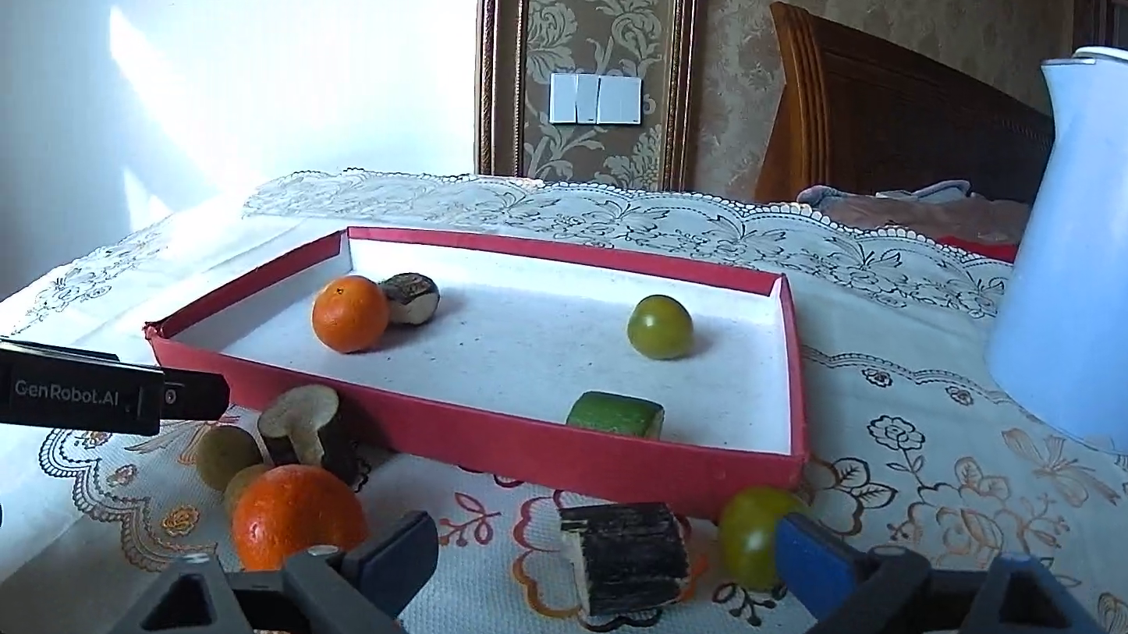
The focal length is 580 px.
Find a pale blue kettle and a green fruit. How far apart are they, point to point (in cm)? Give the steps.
Pale blue kettle: at (1102, 317), depth ≈ 23.9 cm
Green fruit: at (661, 328), depth ≈ 29.1 cm
Offset in the image plane ≈ 25.4 cm
Depth offset = 29.1 - 23.9 = 5.2 cm
Distance = √(offset in the image plane² + depth offset²) = √(25.4² + 5.2²) = 25.9 cm
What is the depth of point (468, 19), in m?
0.791
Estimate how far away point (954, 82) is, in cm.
130.7
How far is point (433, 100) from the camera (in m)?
0.852
